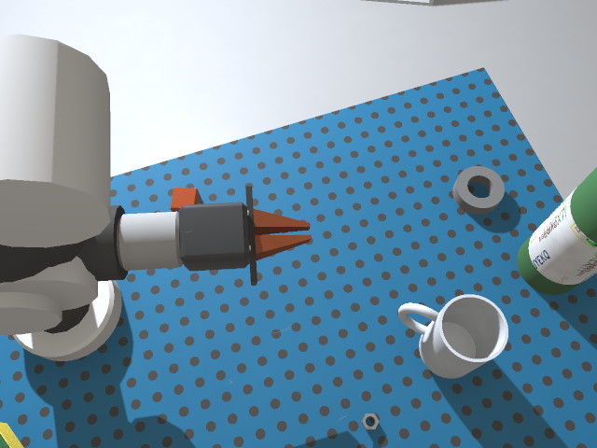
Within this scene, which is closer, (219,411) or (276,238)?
(276,238)

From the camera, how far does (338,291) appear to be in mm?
651

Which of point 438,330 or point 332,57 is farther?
point 332,57

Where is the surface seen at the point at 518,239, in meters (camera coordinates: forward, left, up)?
(0.672, -0.272, -0.019)

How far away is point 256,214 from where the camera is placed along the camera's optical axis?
1.704ft

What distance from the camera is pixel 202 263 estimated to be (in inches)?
19.96

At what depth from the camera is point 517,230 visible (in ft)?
2.223

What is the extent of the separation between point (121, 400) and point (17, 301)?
197mm

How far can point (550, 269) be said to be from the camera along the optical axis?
592 mm

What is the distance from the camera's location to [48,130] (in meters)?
0.304

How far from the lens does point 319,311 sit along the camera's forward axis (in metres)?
0.642

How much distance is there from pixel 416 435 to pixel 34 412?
1.383 feet

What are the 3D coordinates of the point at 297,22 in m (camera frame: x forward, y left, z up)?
(1.860, 0.005, 0.689)

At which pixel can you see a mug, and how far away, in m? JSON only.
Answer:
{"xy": [462, 330], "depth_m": 0.624}

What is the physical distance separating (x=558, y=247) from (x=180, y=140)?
1317mm

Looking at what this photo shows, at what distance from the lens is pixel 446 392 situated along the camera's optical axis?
601 millimetres

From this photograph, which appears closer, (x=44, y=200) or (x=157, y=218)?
(x=44, y=200)

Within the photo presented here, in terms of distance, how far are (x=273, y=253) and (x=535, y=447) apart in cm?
34.9
